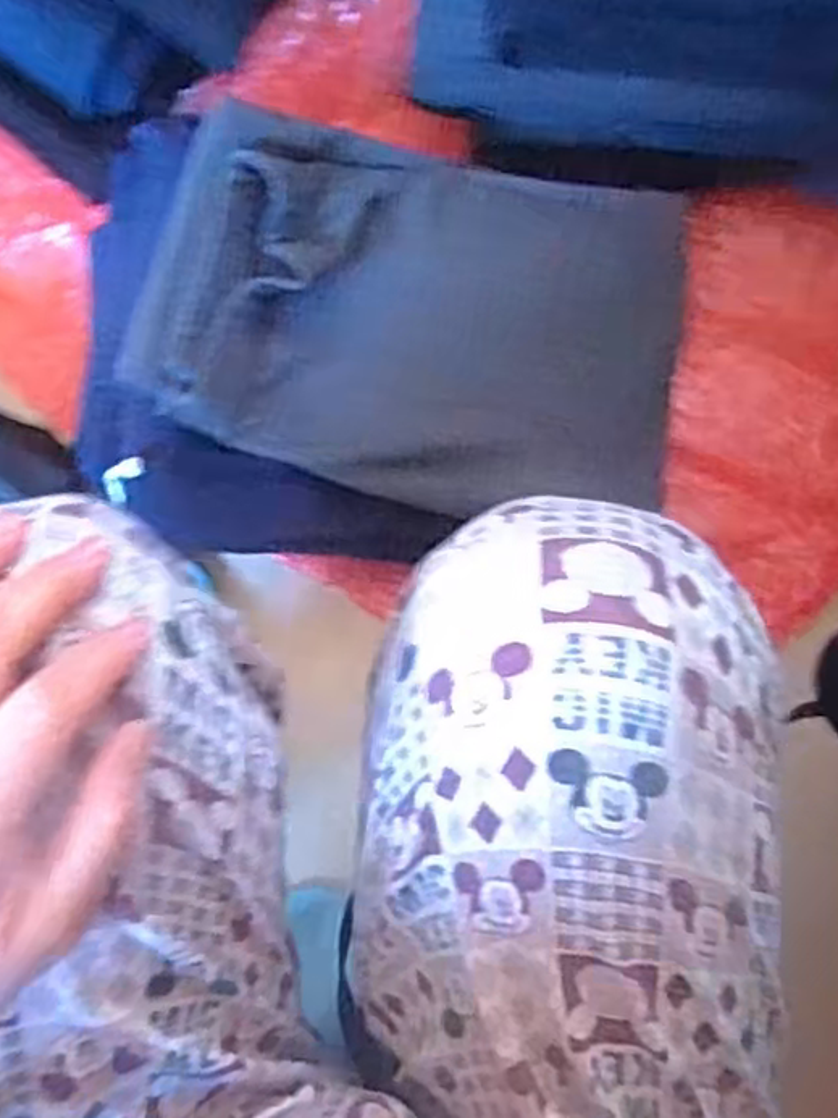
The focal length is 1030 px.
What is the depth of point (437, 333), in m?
0.614
